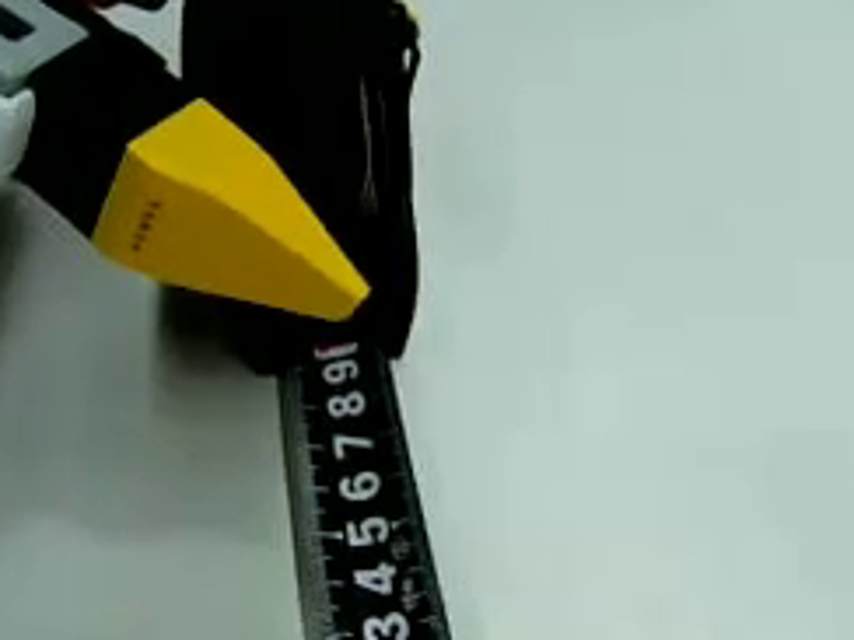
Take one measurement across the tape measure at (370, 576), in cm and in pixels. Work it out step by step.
Real size ≈ 2.4 cm
Edge pixels: (303, 592), (432, 562)
Size in pixels = √((432 − 303)² + (592 − 562)²) = 132 px
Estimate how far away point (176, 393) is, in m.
0.179
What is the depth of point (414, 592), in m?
0.123
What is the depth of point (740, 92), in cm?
24.2
